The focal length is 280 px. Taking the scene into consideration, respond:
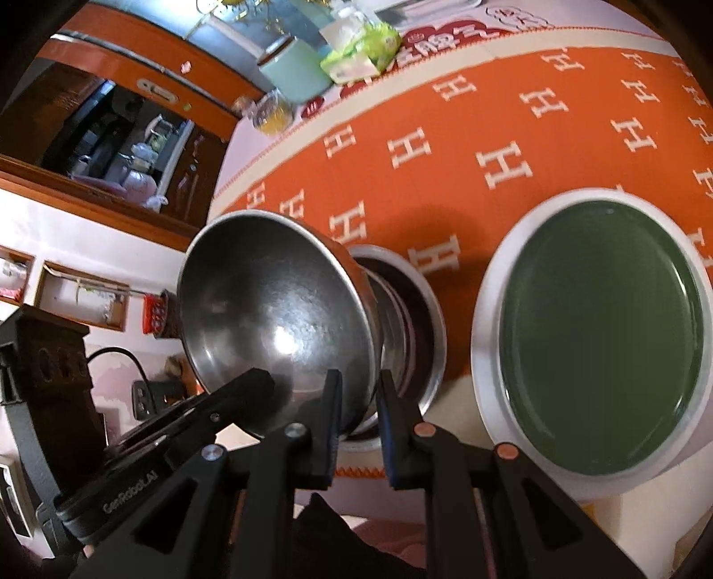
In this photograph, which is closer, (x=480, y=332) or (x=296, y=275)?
(x=296, y=275)

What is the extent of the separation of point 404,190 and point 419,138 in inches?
2.94

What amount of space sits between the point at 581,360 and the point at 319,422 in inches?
5.88

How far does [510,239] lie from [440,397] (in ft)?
0.430

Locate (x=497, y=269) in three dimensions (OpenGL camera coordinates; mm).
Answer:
(99, 27, -176)

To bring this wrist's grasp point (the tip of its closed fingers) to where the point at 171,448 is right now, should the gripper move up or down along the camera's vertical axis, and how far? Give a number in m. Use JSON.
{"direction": "down", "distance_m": 0.021}

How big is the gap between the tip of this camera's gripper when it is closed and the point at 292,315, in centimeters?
5.1

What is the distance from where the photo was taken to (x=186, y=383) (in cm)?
123.3

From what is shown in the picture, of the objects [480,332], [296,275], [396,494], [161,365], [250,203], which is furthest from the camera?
[161,365]

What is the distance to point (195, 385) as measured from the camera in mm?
1177

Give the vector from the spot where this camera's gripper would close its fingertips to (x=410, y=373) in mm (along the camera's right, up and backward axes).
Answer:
(33, -7, -42)

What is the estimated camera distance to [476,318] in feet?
0.586

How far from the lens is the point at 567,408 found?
114 millimetres

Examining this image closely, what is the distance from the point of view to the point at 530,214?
6.57 inches

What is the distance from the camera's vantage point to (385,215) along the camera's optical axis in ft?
0.853

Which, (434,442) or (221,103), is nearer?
(434,442)

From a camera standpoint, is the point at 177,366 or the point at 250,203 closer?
the point at 250,203

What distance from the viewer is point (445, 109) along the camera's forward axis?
244 millimetres

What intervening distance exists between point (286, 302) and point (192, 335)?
6.2 centimetres

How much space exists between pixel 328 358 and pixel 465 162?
221 mm

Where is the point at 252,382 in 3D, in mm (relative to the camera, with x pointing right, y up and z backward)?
(-58, -41, -136)

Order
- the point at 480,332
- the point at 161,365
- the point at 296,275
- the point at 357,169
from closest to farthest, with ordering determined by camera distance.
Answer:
1. the point at 296,275
2. the point at 480,332
3. the point at 357,169
4. the point at 161,365

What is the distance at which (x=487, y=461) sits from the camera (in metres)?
0.066

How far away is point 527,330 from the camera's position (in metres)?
0.136

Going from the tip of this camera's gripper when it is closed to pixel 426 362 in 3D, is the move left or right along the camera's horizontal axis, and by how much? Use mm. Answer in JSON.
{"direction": "right", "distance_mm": 42}

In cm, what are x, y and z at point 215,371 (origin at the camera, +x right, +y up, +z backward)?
(-8.5, -3.9, -14.3)

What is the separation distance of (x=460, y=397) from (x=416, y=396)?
4.8 cm
